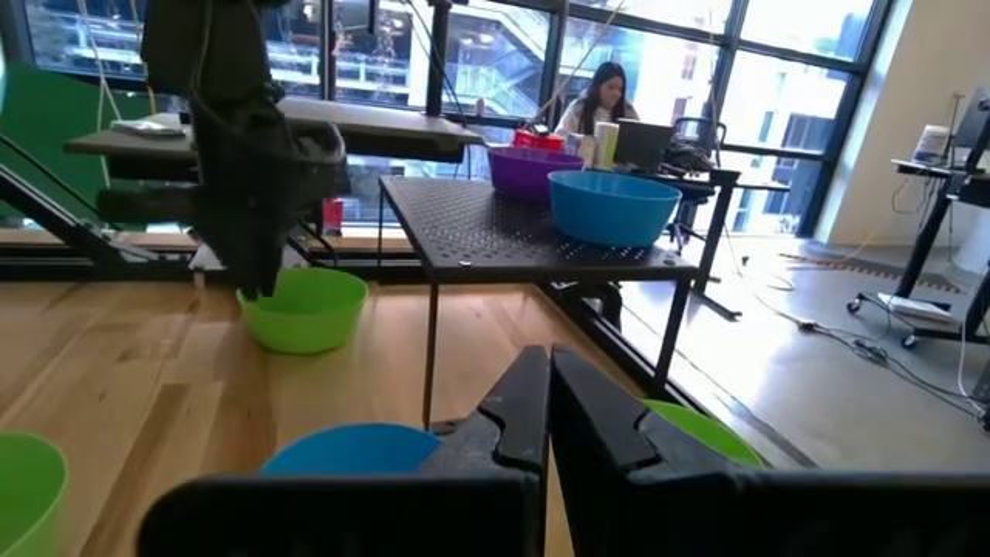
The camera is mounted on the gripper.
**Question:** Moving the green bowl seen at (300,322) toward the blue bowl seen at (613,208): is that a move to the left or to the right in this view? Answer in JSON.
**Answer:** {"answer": "right"}

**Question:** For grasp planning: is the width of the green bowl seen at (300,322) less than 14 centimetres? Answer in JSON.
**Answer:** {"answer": true}

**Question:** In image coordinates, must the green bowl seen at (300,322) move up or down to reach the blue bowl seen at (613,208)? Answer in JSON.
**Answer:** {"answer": "up"}

